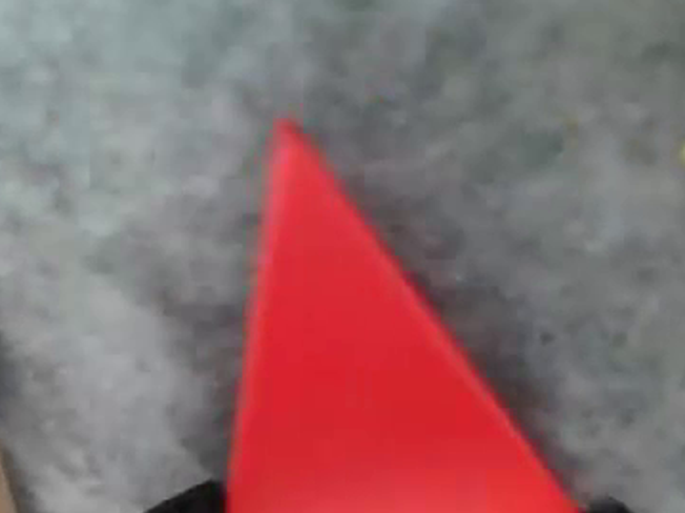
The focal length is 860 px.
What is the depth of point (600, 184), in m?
0.10
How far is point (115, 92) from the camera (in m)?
0.10
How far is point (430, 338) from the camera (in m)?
0.10
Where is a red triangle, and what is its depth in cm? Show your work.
Pixel: (390, 500)
Edges: (236, 443), (553, 478)
Size in the image = sqrt((553 - 236)^2 + (478 - 443)^2) = 319 px
Actual size: about 4.0 cm
Depth = focal length * actual size / size in the image = 860 * 4.0 / 319 = 10.8 cm
